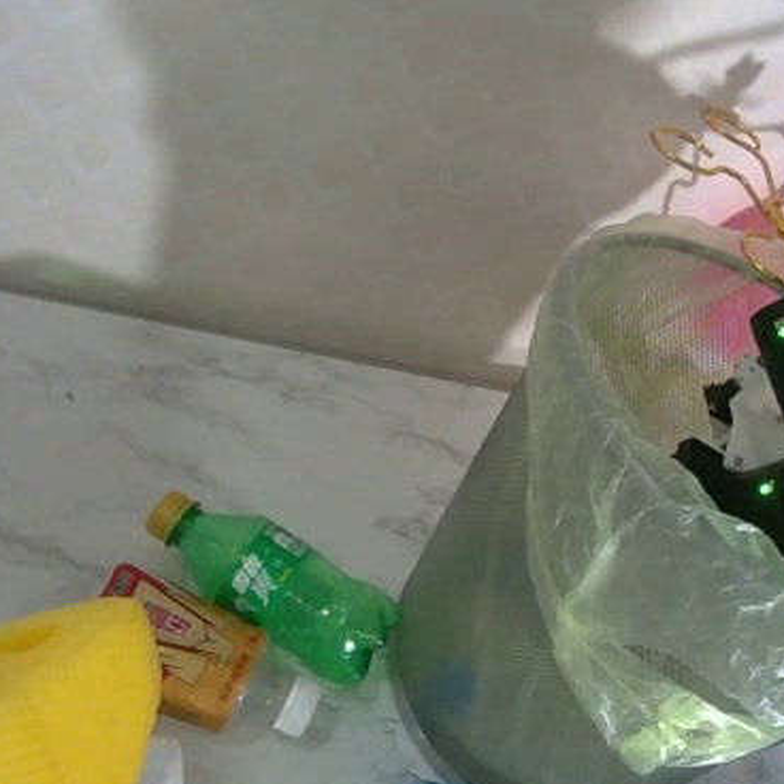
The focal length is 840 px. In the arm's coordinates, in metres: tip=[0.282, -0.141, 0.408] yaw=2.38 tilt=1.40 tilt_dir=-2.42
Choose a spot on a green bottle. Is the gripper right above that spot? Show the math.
Green bottle: pixel (265, 584)
Spot straight below the gripper: below the picture
Offset right in the picture ≈ 0.016 m
Offset up in the picture ≈ 0.234 m
Picture right, in the arm's axes = (cos(yaw), sin(yaw)) = (cos(2.38), sin(2.38)) = (-0.724, 0.690)
Picture up, in the arm's axes = (-sin(yaw), cos(yaw)) = (-0.690, -0.724)
Move = offset right × picture right + offset up × picture up = 0.016 × (-0.724, 0.690) + 0.234 × (-0.690, -0.724) = (-0.173, -0.158) m
New position = tip + move = (0.282, -0.141) + (-0.173, -0.158) = (0.109, -0.299) m
Distance to move = √((-0.173)² + (-0.158)²) = 0.234 m
Lined up (within 0.02 m)? 0.234 ≥ 0.02, so no
